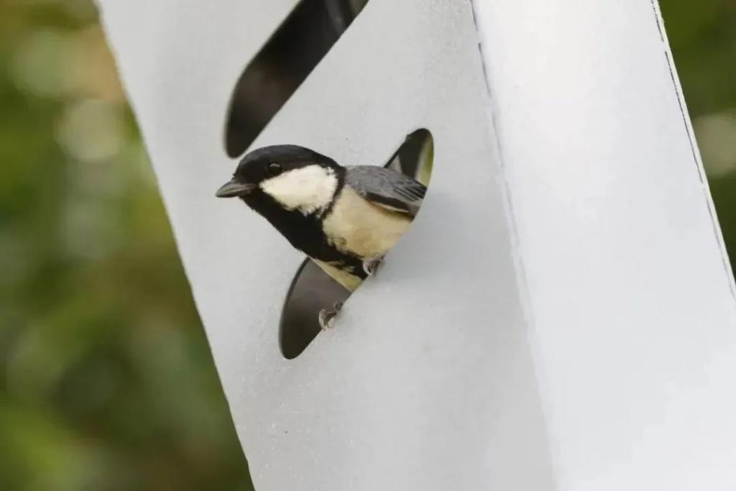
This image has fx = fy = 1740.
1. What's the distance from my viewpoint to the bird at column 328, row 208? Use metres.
0.502 metres
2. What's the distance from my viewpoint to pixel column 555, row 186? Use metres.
0.424 metres
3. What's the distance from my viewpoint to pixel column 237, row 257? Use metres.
0.513 metres
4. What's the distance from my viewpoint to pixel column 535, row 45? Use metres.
0.433 metres
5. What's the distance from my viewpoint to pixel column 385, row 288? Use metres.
0.450 metres
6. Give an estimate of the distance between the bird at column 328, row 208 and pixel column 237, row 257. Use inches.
1.3 inches
